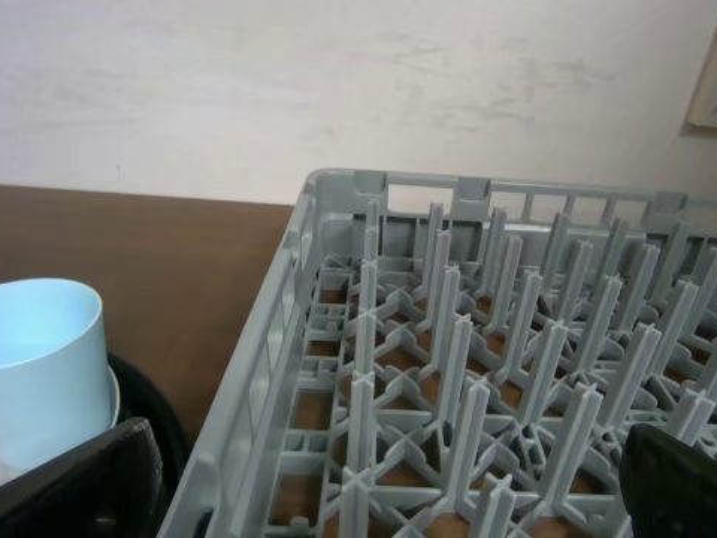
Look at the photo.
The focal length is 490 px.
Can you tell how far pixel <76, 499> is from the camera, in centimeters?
Roughly 7.4 centimeters.
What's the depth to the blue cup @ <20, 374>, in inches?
Roughly 8.7 inches.
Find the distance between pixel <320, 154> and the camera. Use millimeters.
Roughly 600 millimeters.
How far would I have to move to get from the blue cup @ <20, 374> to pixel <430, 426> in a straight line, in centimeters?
Roughly 21.4 centimeters.
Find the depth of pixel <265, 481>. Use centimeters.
Roughly 24.4 centimeters.
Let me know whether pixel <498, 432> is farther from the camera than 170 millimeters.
Yes.
